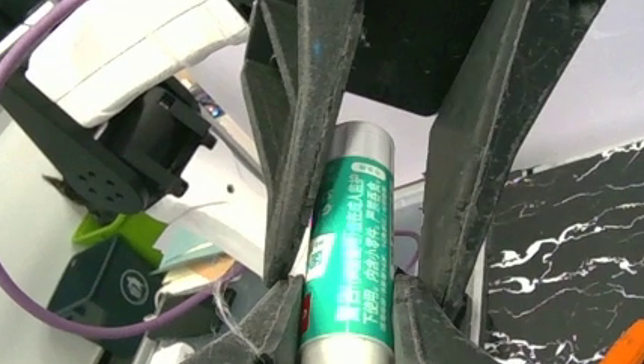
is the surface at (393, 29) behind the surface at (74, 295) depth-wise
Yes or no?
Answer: No.
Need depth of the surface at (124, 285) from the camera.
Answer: 2.458 meters.
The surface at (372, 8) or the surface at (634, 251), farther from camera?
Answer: The surface at (634, 251).
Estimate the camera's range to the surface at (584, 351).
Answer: 0.557 meters.
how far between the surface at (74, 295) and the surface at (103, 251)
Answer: 0.200 meters.
